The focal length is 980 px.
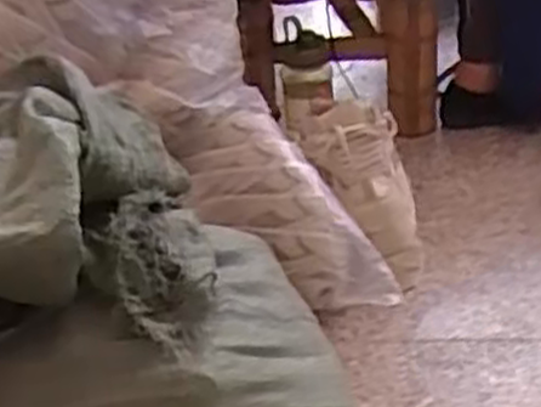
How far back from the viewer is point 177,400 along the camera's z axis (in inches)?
29.99

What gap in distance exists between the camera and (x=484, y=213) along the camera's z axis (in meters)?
1.461

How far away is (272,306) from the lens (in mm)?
895

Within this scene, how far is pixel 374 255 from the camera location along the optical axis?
119.1cm

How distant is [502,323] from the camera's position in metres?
1.246

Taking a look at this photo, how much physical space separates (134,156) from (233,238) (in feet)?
0.487

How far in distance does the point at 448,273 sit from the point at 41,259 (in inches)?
30.65

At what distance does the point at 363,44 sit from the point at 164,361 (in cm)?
95.8

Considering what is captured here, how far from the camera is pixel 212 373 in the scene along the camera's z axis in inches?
30.98

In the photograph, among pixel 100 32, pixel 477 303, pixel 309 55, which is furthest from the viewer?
pixel 309 55

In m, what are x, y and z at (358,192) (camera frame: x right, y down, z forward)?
(0.117, -0.014, 1.296)

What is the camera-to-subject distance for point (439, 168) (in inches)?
62.64

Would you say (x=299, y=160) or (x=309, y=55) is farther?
(x=309, y=55)

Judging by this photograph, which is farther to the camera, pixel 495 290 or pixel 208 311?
pixel 495 290

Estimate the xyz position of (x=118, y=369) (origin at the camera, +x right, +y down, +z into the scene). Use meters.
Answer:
(-0.116, 0.128, 0.759)

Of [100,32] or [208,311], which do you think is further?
[100,32]

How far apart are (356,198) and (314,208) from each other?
14.3 centimetres

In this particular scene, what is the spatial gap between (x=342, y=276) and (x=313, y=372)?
0.304 meters

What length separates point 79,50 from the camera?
1.035m

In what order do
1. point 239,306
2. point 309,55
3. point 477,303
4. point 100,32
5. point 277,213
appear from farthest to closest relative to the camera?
point 309,55 → point 477,303 → point 277,213 → point 100,32 → point 239,306

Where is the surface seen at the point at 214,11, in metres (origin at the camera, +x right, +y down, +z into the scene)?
(-0.065, -0.224, 1.172)

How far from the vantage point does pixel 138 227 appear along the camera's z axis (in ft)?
2.642

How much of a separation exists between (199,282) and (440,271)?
2.065 feet
